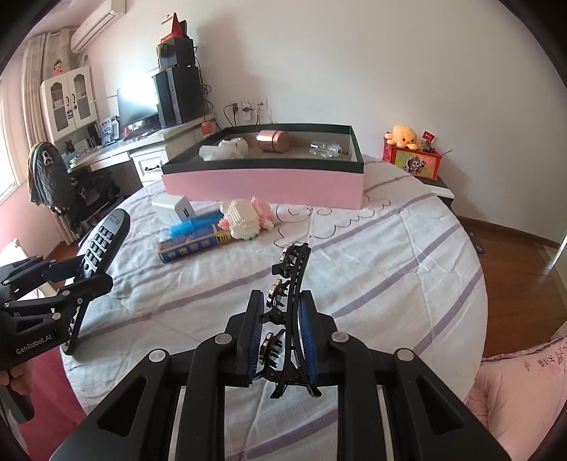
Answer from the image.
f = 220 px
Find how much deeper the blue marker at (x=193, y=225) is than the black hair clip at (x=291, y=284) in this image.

10.8 cm

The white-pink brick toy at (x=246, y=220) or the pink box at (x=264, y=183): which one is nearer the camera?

the white-pink brick toy

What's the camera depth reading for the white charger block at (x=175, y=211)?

22.3 cm

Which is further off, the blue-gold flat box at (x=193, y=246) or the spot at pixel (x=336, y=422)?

the blue-gold flat box at (x=193, y=246)

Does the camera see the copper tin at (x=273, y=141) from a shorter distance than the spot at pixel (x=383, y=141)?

yes

